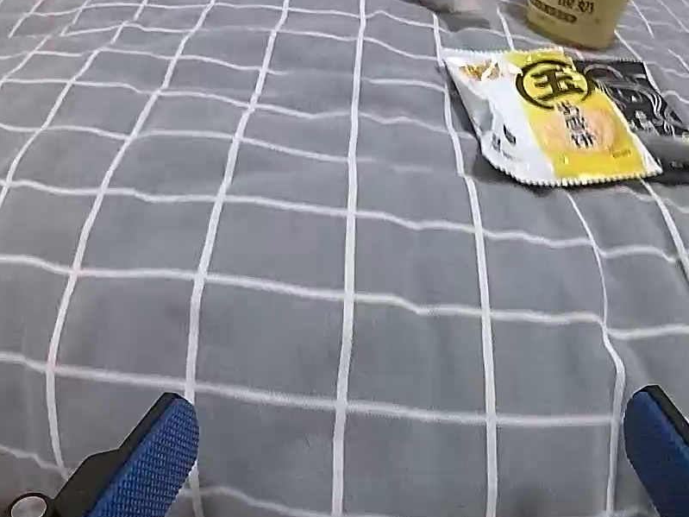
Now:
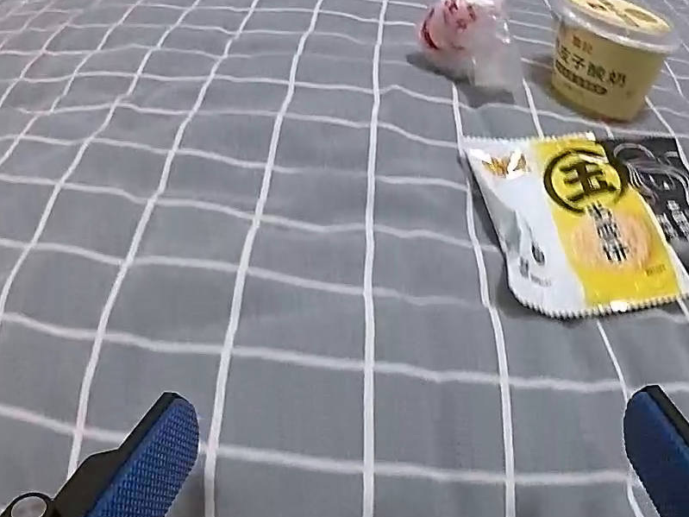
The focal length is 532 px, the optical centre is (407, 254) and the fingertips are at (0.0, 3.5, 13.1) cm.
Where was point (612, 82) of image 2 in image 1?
[581, 10]
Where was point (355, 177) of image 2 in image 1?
[342, 77]
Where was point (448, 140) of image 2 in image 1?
[429, 54]
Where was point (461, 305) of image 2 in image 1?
[438, 177]
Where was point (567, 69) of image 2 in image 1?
[539, 0]
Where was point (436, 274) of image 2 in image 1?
[416, 152]
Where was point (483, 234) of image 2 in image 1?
[459, 124]
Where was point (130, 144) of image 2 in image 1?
[138, 52]
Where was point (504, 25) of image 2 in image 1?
out of view
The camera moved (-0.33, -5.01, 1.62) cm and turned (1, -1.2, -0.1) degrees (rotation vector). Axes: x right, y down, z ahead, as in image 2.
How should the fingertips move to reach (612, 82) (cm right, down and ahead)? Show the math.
Match in image 1: (581, 10)
Lens distortion: too large to triangulate
Estimated depth ≈ 29.6 cm
Right of the camera ≈ 12.5 cm
Down from the camera ≈ -10.5 cm
From the fingertips = (right, down, depth) - fingertips = (12.5, -10.5, 29.6) - (0.0, 3.5, 13.1) = (12.5, -14.0, 16.5) cm
Between the fingers? no
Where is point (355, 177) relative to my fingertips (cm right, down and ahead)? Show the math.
Match in image 1: (342, 77)
Lens distortion: too large to triangulate
Estimated depth ≈ 24.8 cm
Right of the camera = (x - centre x) × depth / focal length = (355 - 407) × 24.8 / 532 = -2.4 cm
Down from the camera = (y - centre y) × depth / focal length = (177 - 254) × 24.8 / 532 = -3.6 cm
From the fingertips = (right, down, depth) - fingertips = (-2.4, -3.6, 24.8) - (0.0, 3.5, 13.1) = (-2.4, -7.1, 11.7) cm
Between the fingers? no
